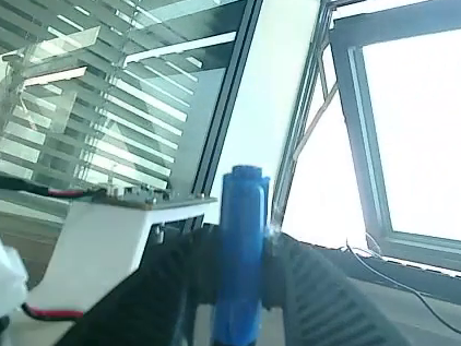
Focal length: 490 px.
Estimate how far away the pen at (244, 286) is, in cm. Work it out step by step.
Physical span ~ 1.1 cm
Edges: (217, 285), (262, 288)
Apparent span = sqrt((262 - 217)**2 + (288 - 285)**2) = 45 px
Distance from the camera = focal length * physical span / apparent span = 490 * 1.1 / 45 = 12.0 cm
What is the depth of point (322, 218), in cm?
104.6
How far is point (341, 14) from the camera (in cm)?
106.3
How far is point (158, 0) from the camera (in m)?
0.807
